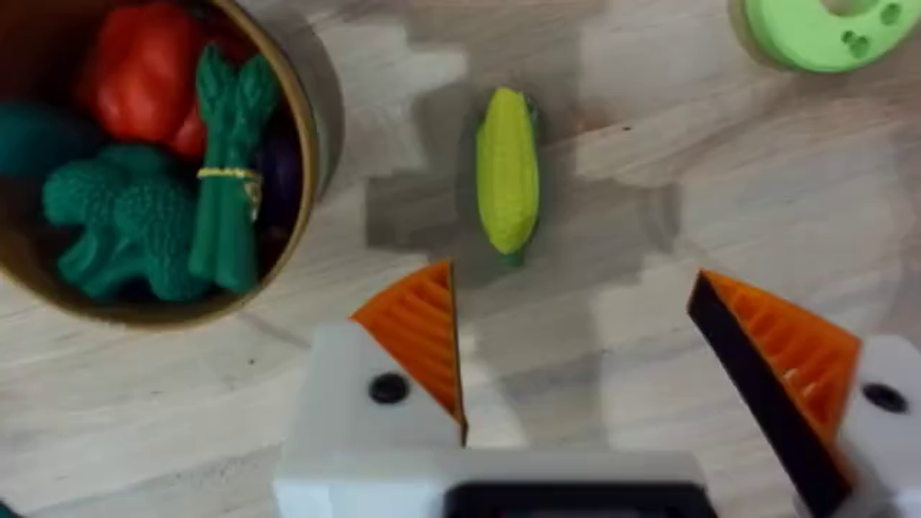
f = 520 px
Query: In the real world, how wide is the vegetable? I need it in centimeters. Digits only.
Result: 3.4
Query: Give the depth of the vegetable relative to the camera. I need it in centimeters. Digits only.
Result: 27.1
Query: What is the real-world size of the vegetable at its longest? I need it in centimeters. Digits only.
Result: 9.2
